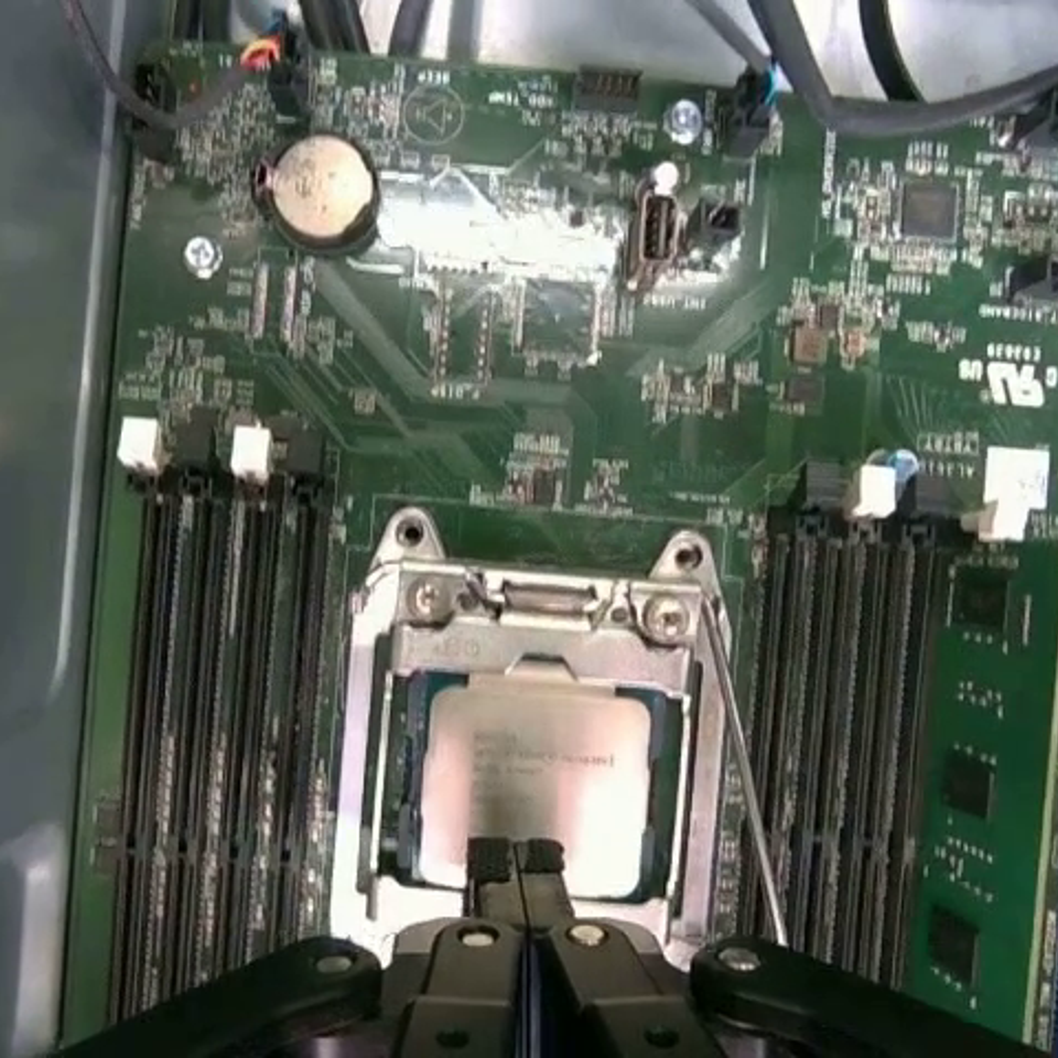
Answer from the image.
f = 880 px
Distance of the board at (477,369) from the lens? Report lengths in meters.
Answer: Around 0.176m.
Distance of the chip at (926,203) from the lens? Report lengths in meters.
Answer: Around 0.177m.
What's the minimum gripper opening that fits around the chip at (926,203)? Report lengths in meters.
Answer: 0.012m or so.
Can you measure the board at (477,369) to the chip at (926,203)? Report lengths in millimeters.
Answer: About 98mm.
